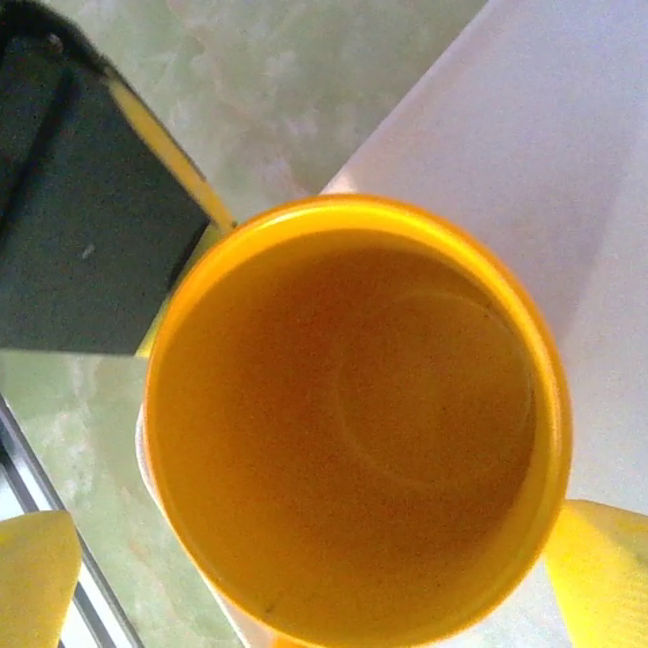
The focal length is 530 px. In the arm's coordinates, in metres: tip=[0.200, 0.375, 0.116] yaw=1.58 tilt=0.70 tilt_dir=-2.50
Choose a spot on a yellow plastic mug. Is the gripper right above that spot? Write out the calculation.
Yellow plastic mug: at (358, 405)
Spot straight below the gripper: (428, 463)
Gap right in the picture ≈ -0.022 m
Gap up in the picture ≈ 0.018 m
Picture right, in the arm's axes = (cos(yaw), sin(yaw)) = (cos(1.58), sin(1.58)) = (-0.009, 1.000)
Picture up, in the arm's axes = (-sin(yaw), cos(yaw)) = (-1.000, -0.009)
Move = gap right × picture right + gap up × picture up = -0.022 × (-0.009, 1.000) + 0.018 × (-1.000, -0.009) = (-0.018, -0.022) m
Goal = tip + move = (0.200, 0.375) + (-0.018, -0.022) = (0.182, 0.353) m
Length of the move = √((-0.018)² + (-0.022)²) = 0.028 m
Lined up (within 0.02 m)? 0.028 ≥ 0.02, so no
